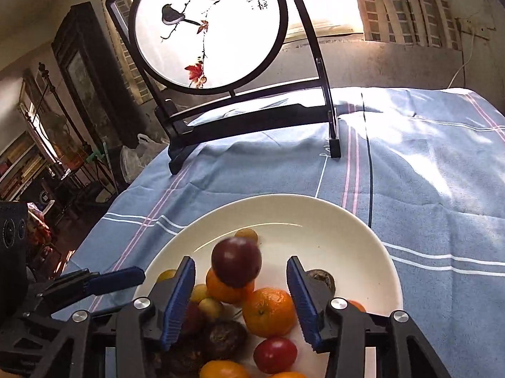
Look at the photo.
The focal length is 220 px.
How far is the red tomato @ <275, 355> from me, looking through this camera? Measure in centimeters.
12.8 centimeters or so.

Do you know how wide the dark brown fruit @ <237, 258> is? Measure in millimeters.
roughly 38 millimeters

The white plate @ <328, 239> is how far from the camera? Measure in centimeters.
About 19.9 centimeters from the camera.

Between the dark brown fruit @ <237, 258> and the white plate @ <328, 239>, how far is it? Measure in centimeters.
Looks like 9.6 centimeters.

